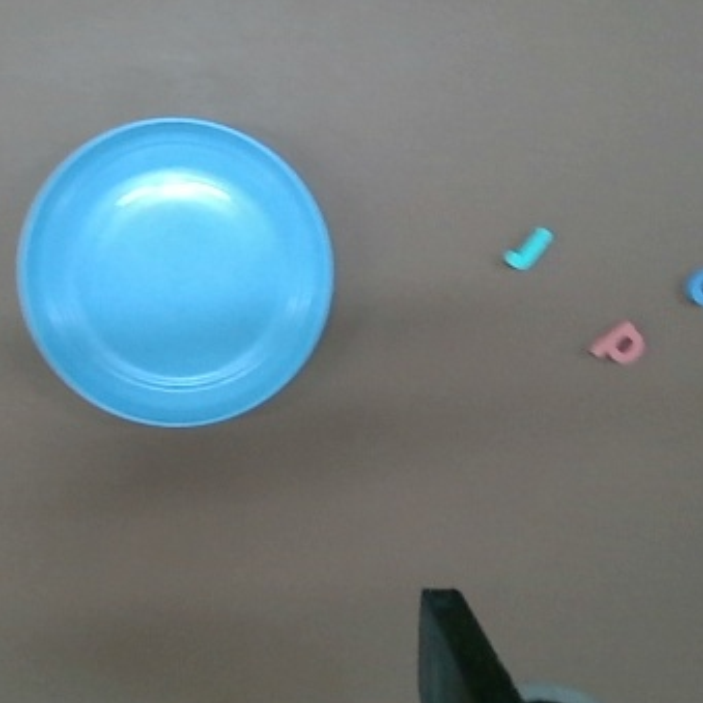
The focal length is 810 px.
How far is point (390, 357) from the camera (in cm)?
54.6
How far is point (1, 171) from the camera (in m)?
0.523
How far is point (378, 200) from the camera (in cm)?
53.0
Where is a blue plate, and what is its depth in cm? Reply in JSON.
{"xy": [173, 270], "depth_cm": 52.8}
